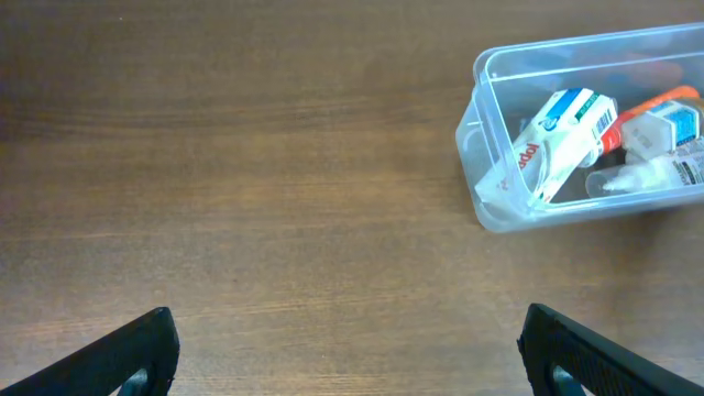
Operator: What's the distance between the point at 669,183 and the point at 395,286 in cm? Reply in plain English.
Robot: The vector from the point at 669,183 to the point at 395,286 has a length of 25.3 centimeters.
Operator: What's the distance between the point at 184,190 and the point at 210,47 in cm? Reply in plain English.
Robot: The vector from the point at 184,190 to the point at 210,47 has a length of 16.5 centimeters.
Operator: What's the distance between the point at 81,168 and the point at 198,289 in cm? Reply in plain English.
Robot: The vector from the point at 81,168 to the point at 198,289 has a length of 16.7 centimeters.
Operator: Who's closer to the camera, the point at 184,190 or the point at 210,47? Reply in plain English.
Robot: Of the point at 210,47 and the point at 184,190, the one nearer the lens is the point at 184,190.
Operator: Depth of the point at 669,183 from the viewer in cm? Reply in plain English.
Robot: The point at 669,183 appears at a camera distance of 30.5 centimeters.
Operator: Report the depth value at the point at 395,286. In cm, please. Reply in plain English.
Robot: The distance from the camera to the point at 395,286 is 30.4 centimeters.
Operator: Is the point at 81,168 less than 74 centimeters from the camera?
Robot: Yes
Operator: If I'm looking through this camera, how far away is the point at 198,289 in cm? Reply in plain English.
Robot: The distance between the camera and the point at 198,289 comes out to 29.9 centimeters.
